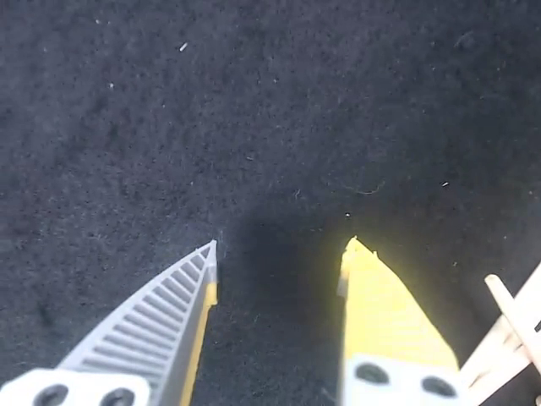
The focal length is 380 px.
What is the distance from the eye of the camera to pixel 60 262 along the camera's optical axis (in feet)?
0.46

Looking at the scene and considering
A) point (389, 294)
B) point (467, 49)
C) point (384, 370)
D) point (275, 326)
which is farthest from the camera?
point (275, 326)

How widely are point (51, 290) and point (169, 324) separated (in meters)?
0.08

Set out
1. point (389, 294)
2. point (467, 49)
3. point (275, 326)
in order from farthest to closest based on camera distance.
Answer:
point (275, 326) → point (467, 49) → point (389, 294)

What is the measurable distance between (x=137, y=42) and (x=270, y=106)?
47 millimetres

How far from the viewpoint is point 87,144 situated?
0.13m

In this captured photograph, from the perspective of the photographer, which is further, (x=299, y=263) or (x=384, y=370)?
(x=299, y=263)

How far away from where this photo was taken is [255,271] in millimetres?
142

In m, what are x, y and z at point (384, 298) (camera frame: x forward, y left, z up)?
(0.101, -0.032, -0.026)

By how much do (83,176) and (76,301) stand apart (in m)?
0.05

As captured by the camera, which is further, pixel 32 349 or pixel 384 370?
pixel 32 349

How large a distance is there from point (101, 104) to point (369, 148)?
0.298ft

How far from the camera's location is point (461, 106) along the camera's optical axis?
0.419 ft

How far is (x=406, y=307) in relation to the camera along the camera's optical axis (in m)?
0.10

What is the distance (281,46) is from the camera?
122mm

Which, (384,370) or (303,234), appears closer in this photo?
(384,370)

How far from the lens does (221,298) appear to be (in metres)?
0.14

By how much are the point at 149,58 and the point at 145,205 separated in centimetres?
4.9

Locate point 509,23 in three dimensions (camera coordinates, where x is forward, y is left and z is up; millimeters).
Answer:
(122, -79, 55)

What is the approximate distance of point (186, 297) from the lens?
0.10 meters

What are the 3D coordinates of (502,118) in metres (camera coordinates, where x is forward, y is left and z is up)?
(0.129, -0.081, 0.026)

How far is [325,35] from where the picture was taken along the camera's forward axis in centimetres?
12.2
